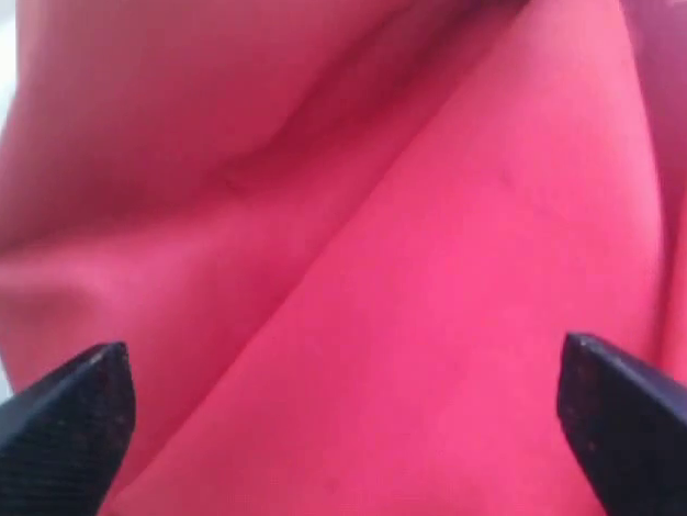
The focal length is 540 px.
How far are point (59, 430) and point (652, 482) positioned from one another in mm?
92

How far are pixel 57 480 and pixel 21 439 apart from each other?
0.01m

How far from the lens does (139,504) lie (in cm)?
16.4

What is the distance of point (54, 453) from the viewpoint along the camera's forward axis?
88 mm

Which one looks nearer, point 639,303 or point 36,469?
point 36,469

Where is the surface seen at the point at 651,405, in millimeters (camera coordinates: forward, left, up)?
(90, -50, -24)

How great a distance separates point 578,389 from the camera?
10.3cm

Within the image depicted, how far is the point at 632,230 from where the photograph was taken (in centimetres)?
19.4

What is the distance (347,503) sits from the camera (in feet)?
0.59

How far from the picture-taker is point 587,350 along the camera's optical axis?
0.11 meters

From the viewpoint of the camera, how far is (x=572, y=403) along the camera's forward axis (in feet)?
0.35

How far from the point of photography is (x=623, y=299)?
18.7cm

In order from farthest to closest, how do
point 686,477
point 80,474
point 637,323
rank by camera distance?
1. point 637,323
2. point 80,474
3. point 686,477

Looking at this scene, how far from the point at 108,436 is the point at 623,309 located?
161 mm

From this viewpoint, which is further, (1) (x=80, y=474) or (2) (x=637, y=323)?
(2) (x=637, y=323)

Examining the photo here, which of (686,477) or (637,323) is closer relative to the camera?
(686,477)

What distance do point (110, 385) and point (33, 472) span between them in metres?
0.02

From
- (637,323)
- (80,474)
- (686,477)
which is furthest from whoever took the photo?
(637,323)

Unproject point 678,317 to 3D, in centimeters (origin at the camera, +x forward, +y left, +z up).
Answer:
(17.9, -10.8, -1.9)

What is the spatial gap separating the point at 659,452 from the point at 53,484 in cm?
9.3

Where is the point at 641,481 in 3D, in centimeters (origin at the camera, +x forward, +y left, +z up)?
(8.5, -4.5, -3.4)

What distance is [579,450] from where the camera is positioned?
10.4 cm
